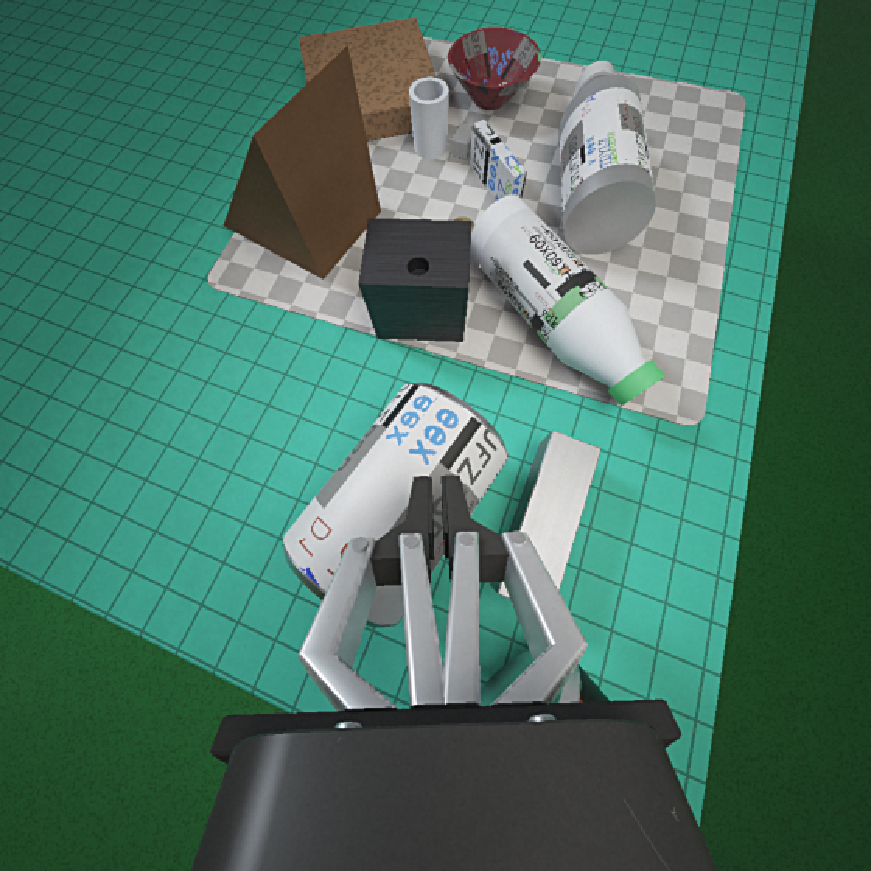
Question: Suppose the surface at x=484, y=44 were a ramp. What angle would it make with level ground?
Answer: About 50 degrees.

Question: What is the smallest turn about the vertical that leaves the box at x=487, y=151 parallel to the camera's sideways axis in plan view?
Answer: About 63 degrees.

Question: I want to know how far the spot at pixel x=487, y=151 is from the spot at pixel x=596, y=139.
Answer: About 8 centimeters.

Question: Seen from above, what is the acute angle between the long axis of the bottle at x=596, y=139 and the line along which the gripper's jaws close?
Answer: About 84 degrees.

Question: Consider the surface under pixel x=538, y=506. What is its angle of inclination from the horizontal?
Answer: About 1 degree.

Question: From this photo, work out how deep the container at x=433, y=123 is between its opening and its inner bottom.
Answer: About 4 centimeters.

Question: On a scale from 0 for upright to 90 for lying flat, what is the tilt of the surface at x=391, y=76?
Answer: About 90 degrees.

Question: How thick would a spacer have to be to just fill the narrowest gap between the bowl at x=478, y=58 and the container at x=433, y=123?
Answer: About 3 centimeters.

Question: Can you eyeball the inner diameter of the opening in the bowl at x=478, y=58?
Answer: About 8 centimeters.

